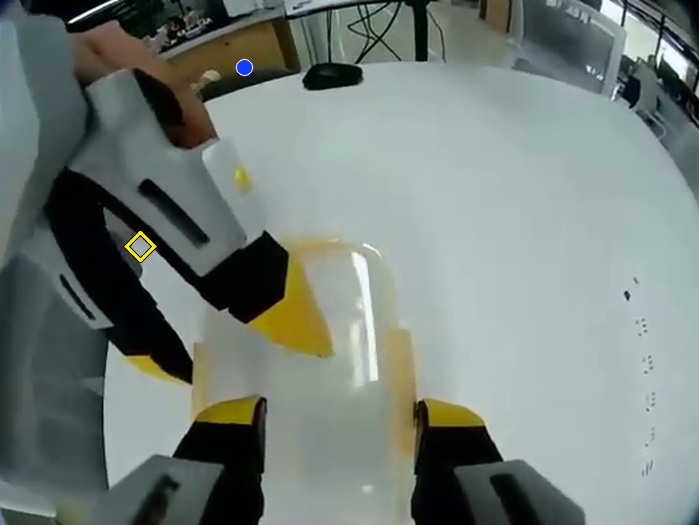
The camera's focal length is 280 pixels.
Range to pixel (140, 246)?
About 11.1 inches.
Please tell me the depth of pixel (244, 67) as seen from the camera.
About 54.7 inches.
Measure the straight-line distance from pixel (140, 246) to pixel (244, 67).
About 68.6 inches.
